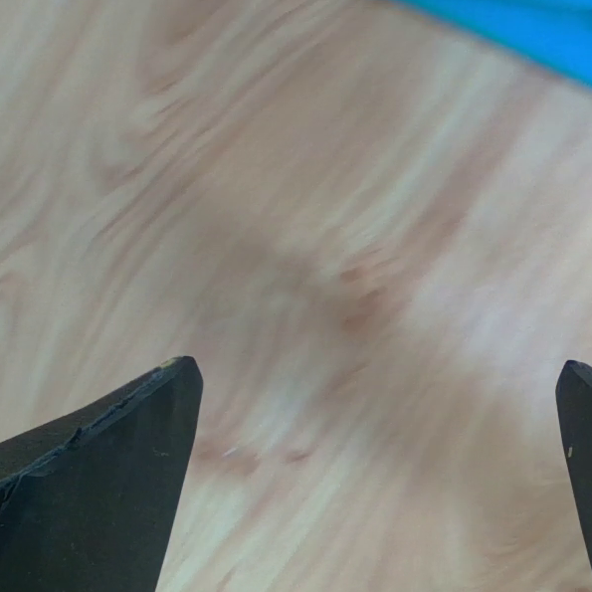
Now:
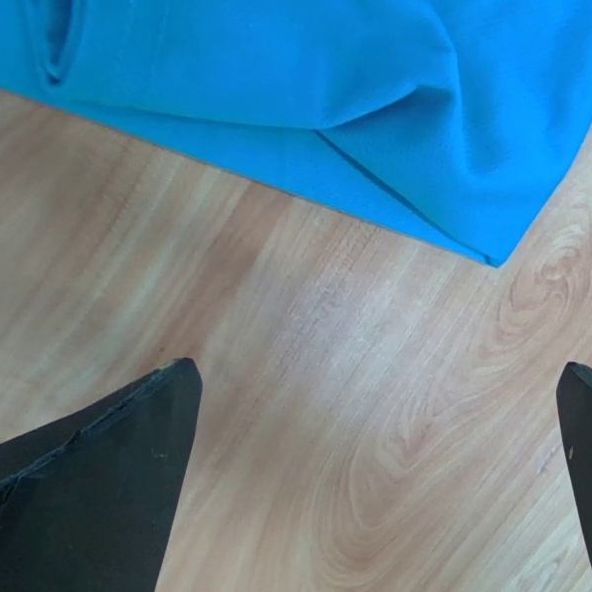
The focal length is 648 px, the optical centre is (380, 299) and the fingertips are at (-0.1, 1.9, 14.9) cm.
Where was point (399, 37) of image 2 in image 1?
out of view
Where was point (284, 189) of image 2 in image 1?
[558, 67]
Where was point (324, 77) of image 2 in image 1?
out of view
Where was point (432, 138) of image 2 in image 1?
out of view
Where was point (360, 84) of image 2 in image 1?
out of view
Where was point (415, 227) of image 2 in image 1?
out of view
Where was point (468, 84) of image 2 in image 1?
out of view
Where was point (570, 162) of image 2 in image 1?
out of view
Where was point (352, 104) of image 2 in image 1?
out of view
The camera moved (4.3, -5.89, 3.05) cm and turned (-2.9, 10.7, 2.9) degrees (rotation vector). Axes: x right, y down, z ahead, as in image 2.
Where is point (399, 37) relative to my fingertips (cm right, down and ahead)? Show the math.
Same point in image 1: out of view, so can't triangulate
Estimated depth ~ 17.8 cm
Right of the camera = (x - centre x) * depth / focal length = (399 - 380) * 17.8 / 648 = 0.5 cm
Down from the camera = (y - centre y) * depth / focal length = (37 - 299) * 17.8 / 648 = -7.2 cm
From the fingertips = (right, down, depth) - fingertips = (0.5, -7.2, 17.8) - (-0.1, 1.9, 14.9) = (0.6, -9.1, 2.9) cm
If I closed now, would that point be between the fingertips? no
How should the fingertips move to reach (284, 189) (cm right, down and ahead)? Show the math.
Same point in image 1: (558, 67)
Lens distortion: small
With the camera's turn undone = (558, 67) rotated by (2.9, -10.7, -2.9) degrees = (423, 32)
Parallax in y = 32 - 189 = -157 px
Pixels from centre = 32 - 299 = -267 px
Depth = (focal length * move down - pixels from centre * move ahead) / parallax = (648 * (-5.89) - (-267) * 3.05) / (-157) = (-3816.72 - (-814.35)) / (-157) = -3002.37 / (-157) = 19.1 cm
Right of the camera = (x - centre x) * depth / focal length = (284 - 380) * 19.1 / 648 = -2.8 cm
Down from the camera = (y - centre y) * depth / focal length = (189 - 299) * 19.1 / 648 = -3.2 cm
From the fingertips = (right, down, depth) - fingertips = (-2.8, -3.2, 19.1) - (-0.1, 1.9, 14.9) = (-2.7, -5.1, 4.2) cm
If I closed now, would that point be between the fingertips? no
